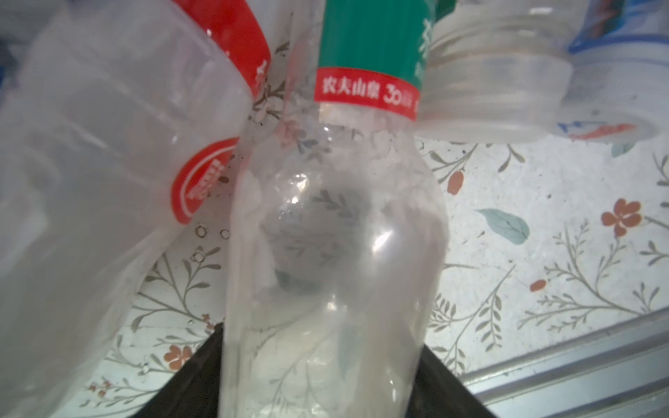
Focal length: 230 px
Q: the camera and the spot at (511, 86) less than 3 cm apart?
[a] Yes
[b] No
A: [b]
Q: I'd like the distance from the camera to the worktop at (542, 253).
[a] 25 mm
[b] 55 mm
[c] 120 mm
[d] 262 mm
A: [c]
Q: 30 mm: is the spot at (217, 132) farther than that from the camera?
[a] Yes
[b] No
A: [a]
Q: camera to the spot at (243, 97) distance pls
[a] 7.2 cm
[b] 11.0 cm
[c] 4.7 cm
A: [a]
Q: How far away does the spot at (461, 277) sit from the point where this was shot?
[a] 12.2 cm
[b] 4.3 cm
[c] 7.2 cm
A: [a]
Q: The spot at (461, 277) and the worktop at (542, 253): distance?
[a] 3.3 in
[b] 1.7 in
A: [b]
